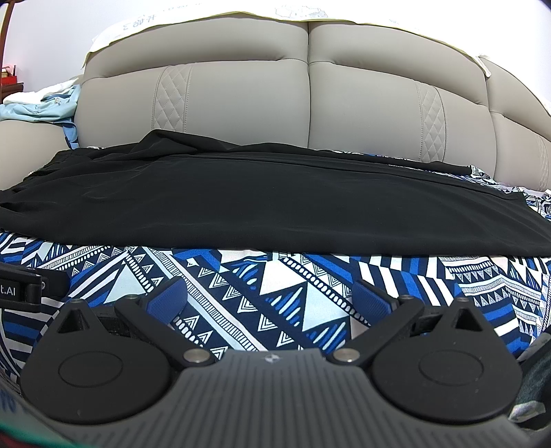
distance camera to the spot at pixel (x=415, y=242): 16.3 cm
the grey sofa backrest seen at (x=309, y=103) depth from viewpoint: 53.4 cm
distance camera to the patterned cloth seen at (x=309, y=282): 14.1 cm
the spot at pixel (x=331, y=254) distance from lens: 16.3 cm
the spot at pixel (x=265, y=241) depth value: 16.3 cm
